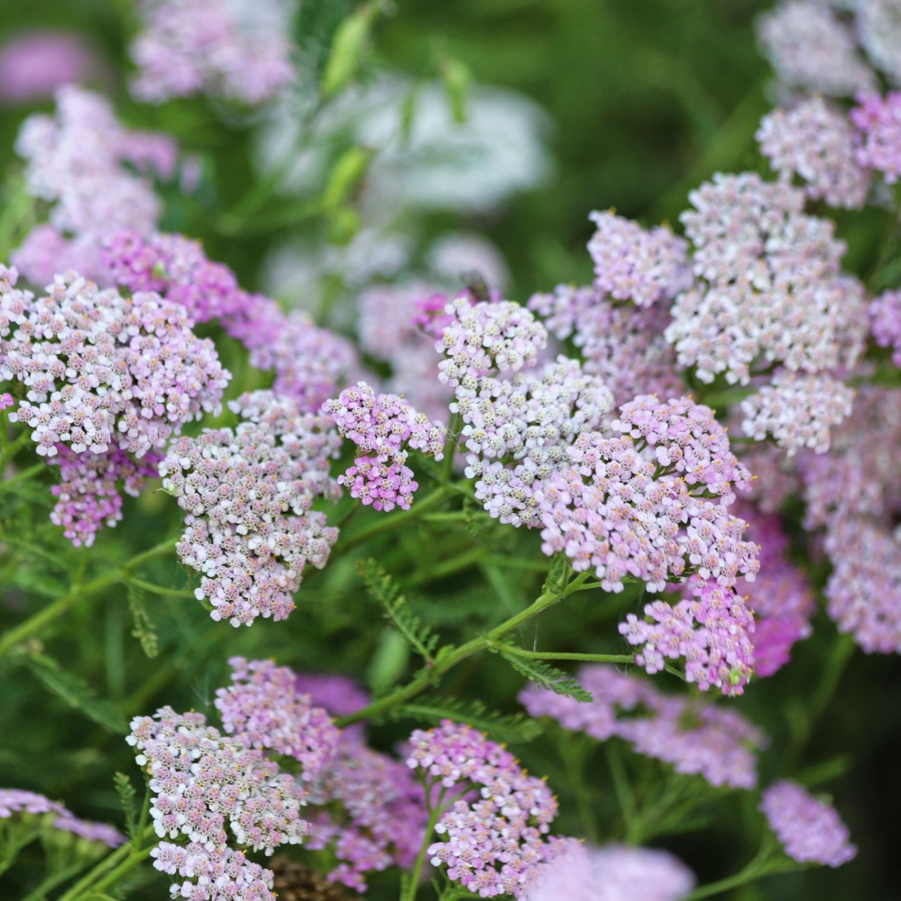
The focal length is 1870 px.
Question: In this picture, how far from the camera is the green stem at 22,638?
Answer: 46.7 centimetres

Question: depth from camera for the flat-topped flower head at 656,725
Answer: 49.3 centimetres

Question: distance from camera to the flower cluster at 235,310?
Answer: 46.1 centimetres

Question: How far back from the lens is the pink yarrow flower at 484,811?
Answer: 43.3 centimetres

Question: Checking: how far is the green leaf at 472,717 from my camera right now?
Answer: 44.5 centimetres

Question: What's the range from the camera to the spot at pixel 742,244?
Answer: 46.3 centimetres

